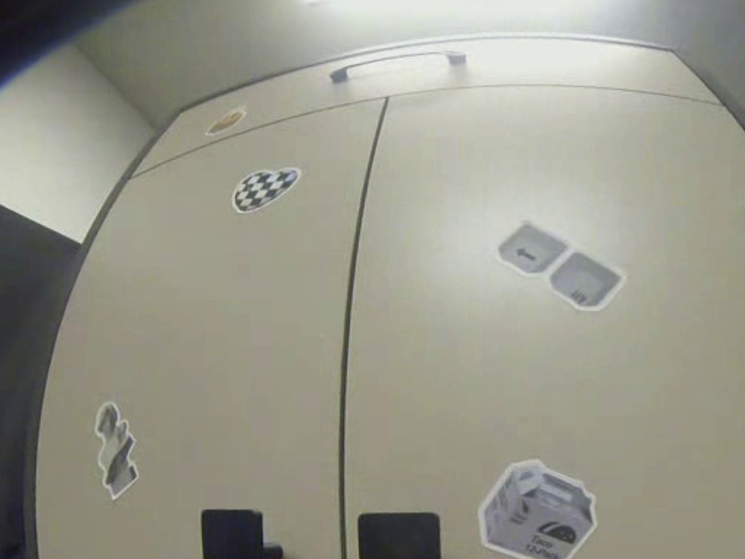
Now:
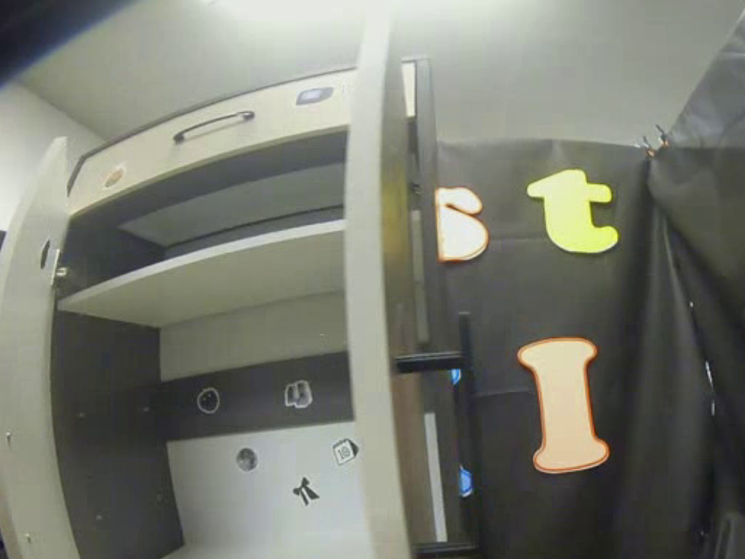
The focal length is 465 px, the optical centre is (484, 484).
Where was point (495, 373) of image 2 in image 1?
hidden
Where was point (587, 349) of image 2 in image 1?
out of view
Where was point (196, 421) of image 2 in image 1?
hidden
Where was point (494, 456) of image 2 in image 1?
out of view
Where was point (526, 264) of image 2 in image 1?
hidden
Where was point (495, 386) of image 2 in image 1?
hidden
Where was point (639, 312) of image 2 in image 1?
out of view
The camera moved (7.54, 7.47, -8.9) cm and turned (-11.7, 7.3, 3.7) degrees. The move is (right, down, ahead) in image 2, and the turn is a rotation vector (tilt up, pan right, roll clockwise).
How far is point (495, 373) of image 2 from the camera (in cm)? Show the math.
In image 1: hidden, so can't triangulate
Estimated depth: about 93.4 cm
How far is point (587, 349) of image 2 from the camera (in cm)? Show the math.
In image 1: out of view, so can't triangulate
Estimated depth: about 95.6 cm
